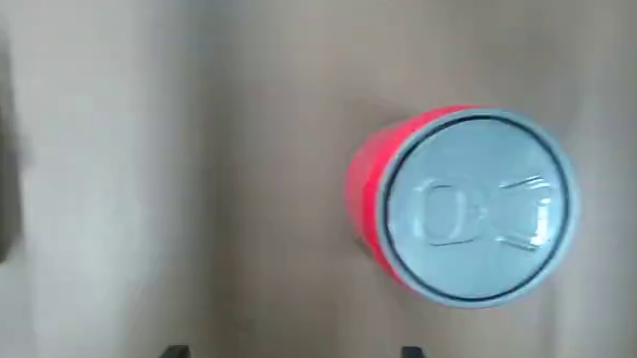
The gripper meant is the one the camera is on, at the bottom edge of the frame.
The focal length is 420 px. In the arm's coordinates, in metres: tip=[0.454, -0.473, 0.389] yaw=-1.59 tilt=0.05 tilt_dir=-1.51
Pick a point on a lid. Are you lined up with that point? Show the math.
Lid: at (476, 216)
Spot straight below the gripper: (303, 223)
Error right in the picture ≈ 0.144 m
Error up in the picture ≈ 0.031 m
Picture right, in the arm's axes = (cos(yaw), sin(yaw)) = (cos(-1.59), sin(-1.59)) = (-0.019, -1.000)
Picture up, in the arm's axes = (-sin(yaw), cos(yaw)) = (1.000, -0.019)
Move = error right × picture right + error up × picture up = 0.144 × (-0.019, -1.000) + 0.031 × (1.000, -0.019) = (0.028, -0.145) m
Target = tip + move = (0.454, -0.473) + (0.028, -0.145) = (0.482, -0.618) m
Length of the move = √(0.028² + (-0.145)²) = 0.148 m
Lined up (within 0.02 m)? 0.148 ≥ 0.02, so no
